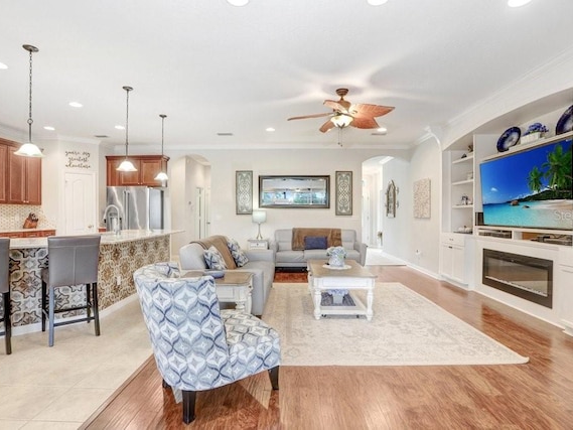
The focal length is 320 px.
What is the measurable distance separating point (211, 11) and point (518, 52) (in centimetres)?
286

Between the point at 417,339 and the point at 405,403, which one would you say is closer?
the point at 405,403

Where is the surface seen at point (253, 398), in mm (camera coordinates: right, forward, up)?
(-219, 2132, -1211)

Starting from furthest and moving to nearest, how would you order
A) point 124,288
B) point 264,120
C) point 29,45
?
1. point 264,120
2. point 124,288
3. point 29,45

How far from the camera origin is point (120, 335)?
127 inches

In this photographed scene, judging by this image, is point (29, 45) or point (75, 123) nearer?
point (29, 45)

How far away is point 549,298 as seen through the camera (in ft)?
11.6

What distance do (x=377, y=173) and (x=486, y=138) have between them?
6661mm

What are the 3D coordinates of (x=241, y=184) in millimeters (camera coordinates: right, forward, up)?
(-1034, 7383, 691)

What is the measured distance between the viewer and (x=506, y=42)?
2878 mm

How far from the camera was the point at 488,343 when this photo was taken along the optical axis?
9.69ft

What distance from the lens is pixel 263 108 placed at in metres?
4.71

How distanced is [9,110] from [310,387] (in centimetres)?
579

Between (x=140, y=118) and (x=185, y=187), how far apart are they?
9.16 ft

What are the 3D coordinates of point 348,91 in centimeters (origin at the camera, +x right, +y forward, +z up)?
(78, 403, 155)

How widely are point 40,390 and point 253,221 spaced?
16.8 ft

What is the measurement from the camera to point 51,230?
20.4 ft

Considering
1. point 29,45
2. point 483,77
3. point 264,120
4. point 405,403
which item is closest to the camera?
point 405,403

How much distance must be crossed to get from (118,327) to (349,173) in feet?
17.9

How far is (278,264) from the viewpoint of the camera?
21.4 ft

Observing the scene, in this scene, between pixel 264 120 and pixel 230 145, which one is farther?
pixel 230 145

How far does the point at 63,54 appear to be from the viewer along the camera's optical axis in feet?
10.3

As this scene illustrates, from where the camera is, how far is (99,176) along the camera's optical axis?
7.02 meters
